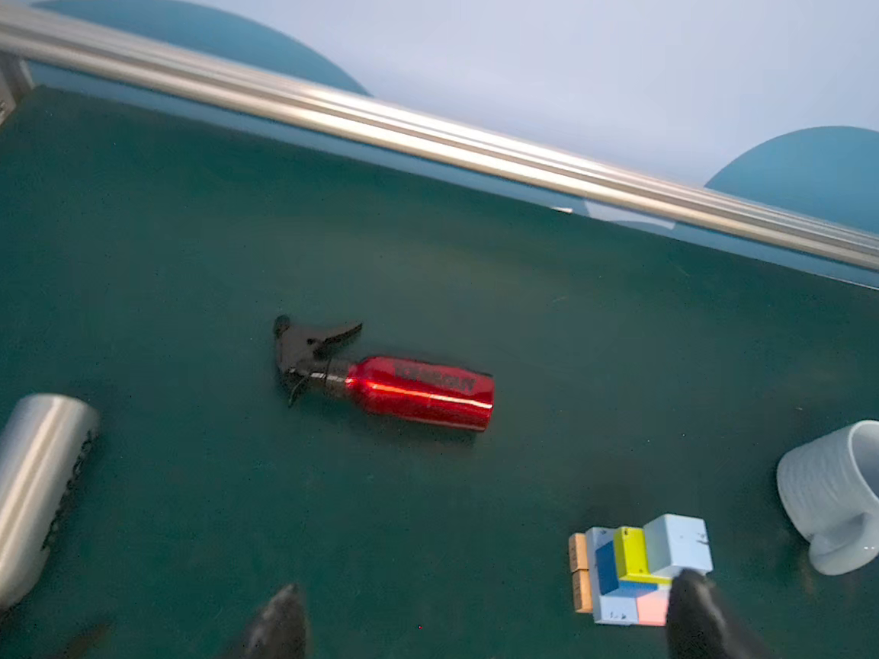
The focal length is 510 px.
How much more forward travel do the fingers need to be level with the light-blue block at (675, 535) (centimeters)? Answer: Still 17.0 cm.
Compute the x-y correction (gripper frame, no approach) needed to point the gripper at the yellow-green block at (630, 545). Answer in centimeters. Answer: Shift 10.2 cm right and 20.6 cm down.
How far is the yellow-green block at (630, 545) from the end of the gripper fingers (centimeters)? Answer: 29.3 cm.
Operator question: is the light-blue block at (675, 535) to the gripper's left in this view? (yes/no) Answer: No.
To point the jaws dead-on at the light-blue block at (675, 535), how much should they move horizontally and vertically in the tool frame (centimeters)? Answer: You'd move 12.5 cm right and 18.3 cm down.
